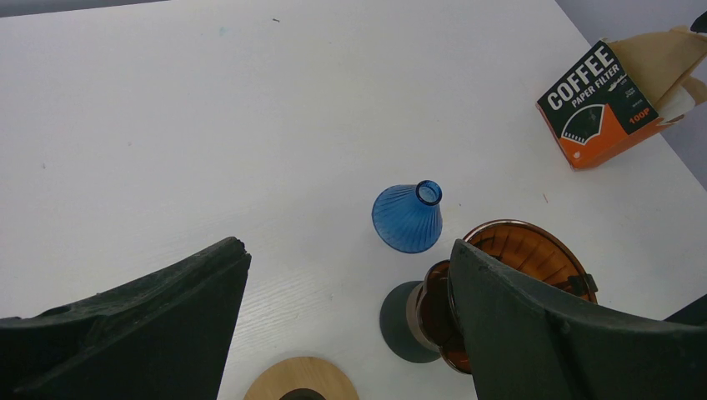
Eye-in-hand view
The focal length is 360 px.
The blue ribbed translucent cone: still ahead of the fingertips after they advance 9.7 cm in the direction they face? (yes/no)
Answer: Yes
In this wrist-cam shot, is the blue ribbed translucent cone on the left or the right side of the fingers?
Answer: right
